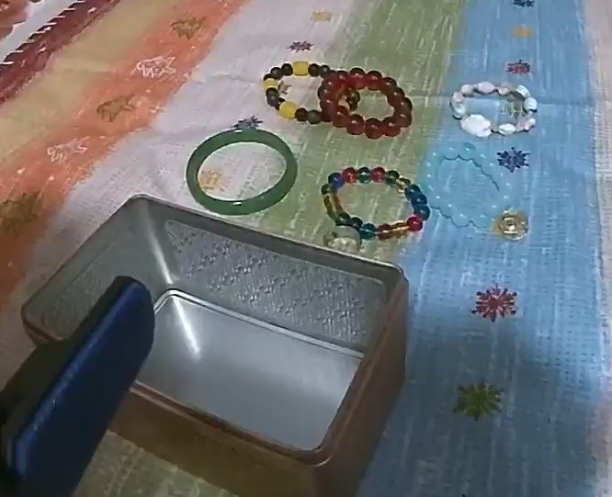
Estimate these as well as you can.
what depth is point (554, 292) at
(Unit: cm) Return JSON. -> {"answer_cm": 27.6}
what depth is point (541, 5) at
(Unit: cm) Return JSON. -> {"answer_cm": 47.4}
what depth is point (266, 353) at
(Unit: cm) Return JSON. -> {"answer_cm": 28.2}
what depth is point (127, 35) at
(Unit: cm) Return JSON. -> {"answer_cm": 54.3}
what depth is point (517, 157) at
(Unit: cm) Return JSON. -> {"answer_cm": 35.0}
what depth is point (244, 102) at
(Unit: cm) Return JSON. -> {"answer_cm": 43.0}
